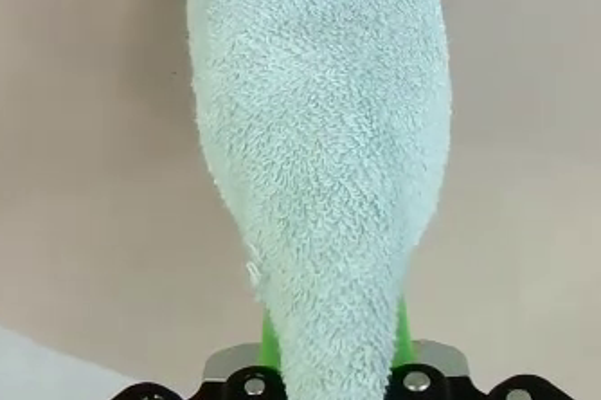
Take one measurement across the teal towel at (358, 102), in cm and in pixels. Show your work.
Actual size ≈ 6.2 cm
Opposite edges: (196, 117), (449, 94)
Size in the image = sqrt((449 - 196)^2 + (117 - 94)^2) = 254 px
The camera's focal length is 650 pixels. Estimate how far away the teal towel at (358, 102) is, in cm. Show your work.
Distance from the camera = focal length * actual size / size in the image = 650 * 6.2 / 254 = 15.9 cm
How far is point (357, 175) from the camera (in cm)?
13.5
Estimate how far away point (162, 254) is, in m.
0.308
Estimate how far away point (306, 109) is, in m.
0.140
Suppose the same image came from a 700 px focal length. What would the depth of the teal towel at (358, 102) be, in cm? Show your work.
Distance from the camera = focal length * actual size / size in the image = 700 * 6.2 / 254 = 17.1 cm
